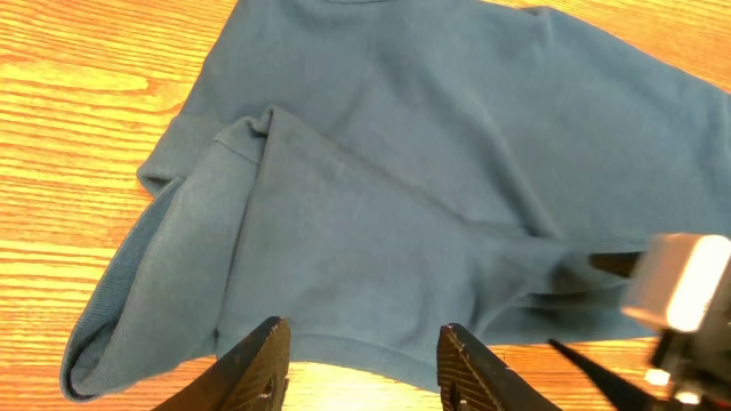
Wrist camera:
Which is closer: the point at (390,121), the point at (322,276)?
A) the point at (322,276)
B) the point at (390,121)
A)
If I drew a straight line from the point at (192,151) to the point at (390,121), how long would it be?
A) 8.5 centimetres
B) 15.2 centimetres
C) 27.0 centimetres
B)
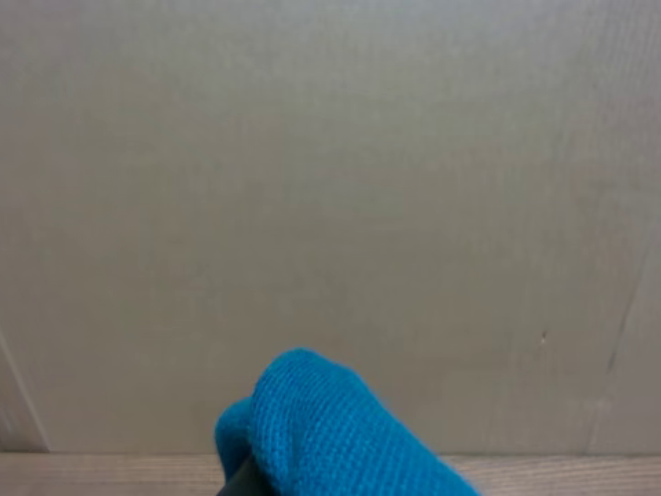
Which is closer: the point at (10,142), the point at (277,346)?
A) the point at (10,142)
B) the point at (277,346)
A)
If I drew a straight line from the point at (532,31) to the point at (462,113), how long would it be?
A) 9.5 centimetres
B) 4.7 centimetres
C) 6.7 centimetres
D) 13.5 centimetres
A)
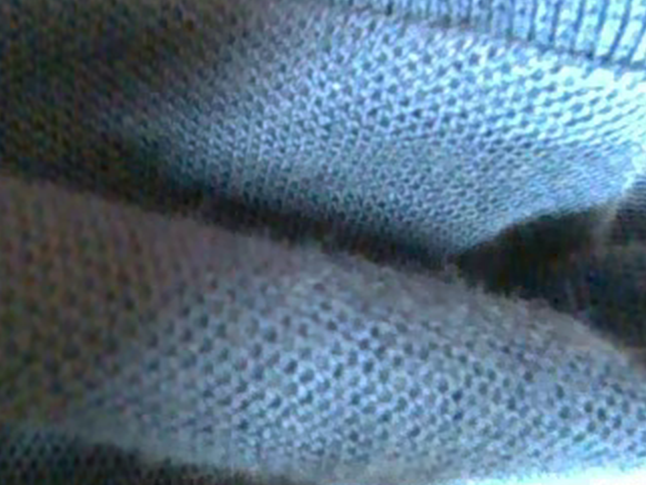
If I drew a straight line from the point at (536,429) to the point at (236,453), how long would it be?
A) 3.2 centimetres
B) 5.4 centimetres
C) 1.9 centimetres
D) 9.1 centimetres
A)
